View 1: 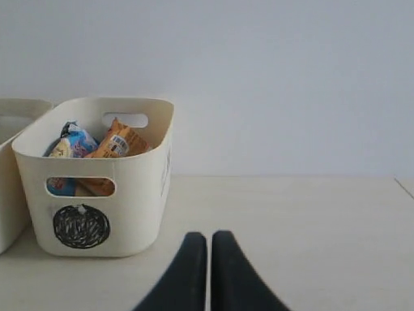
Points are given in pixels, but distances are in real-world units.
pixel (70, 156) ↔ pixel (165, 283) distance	50.3 cm
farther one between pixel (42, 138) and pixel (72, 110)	pixel (72, 110)
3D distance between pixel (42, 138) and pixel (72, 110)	10.0 cm
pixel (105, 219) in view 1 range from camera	47.7 cm
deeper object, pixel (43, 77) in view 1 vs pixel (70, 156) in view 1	pixel (43, 77) in view 1
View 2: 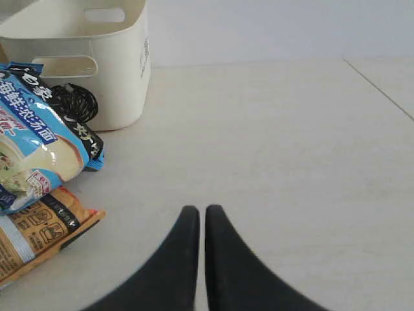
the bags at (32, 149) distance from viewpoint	31.5 cm
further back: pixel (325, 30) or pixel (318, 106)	pixel (325, 30)
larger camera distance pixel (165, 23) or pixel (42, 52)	pixel (165, 23)
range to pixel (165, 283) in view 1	8.6 cm
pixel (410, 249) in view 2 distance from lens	29.7 cm
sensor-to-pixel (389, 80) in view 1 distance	64.3 cm
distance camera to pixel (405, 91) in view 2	55.7 cm
